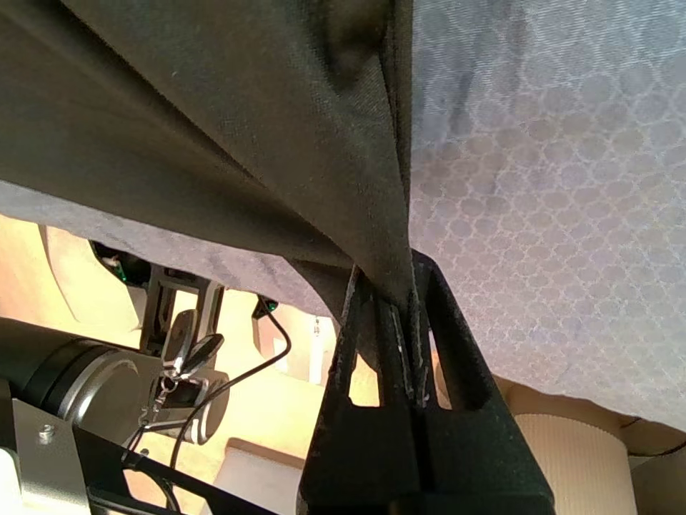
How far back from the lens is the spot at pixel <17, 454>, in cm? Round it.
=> Around 33 cm.
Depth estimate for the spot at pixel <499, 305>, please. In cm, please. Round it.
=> Around 17 cm.
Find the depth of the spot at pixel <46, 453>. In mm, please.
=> It's 336 mm away.
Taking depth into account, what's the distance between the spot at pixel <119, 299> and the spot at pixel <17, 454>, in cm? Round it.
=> Around 56 cm, point to point.
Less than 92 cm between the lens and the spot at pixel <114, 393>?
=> Yes
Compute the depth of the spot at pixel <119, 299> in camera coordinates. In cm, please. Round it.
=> I'd say 86 cm.
